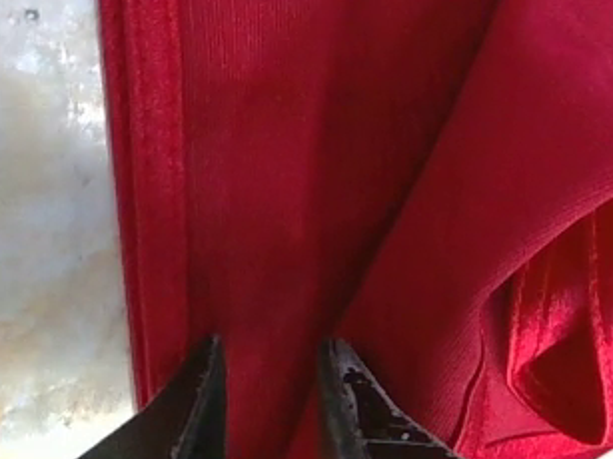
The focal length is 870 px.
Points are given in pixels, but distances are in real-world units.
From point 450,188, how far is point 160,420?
67 millimetres

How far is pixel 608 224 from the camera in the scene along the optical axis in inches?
6.17

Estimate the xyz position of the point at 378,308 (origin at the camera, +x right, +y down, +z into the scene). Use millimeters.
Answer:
(13, 14, 155)

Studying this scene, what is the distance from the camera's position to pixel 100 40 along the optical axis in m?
0.115

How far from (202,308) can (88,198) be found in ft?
0.097

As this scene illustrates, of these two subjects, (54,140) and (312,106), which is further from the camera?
(312,106)

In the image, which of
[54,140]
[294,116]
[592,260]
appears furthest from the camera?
[592,260]

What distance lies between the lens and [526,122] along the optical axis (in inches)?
5.63

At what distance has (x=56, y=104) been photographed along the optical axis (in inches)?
4.55

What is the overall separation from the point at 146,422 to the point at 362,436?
0.026 meters

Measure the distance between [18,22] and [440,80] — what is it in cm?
7.5

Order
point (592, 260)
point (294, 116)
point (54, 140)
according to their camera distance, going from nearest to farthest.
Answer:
1. point (54, 140)
2. point (294, 116)
3. point (592, 260)

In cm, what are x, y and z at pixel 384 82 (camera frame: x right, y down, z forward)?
(1.3, -2.5, 14.6)

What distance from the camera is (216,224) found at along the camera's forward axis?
138 millimetres

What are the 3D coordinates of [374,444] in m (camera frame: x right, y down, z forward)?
(0.008, 0.024, 0.097)

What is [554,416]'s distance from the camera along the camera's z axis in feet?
0.607

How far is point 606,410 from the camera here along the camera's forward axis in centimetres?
17.6

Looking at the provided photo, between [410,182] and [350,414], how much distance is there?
0.062 meters

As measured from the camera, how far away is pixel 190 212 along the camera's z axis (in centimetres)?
13.4

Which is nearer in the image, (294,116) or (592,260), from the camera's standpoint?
(294,116)

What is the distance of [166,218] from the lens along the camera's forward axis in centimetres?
13.1

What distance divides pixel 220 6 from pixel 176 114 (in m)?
0.016

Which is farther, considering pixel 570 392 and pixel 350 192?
pixel 570 392
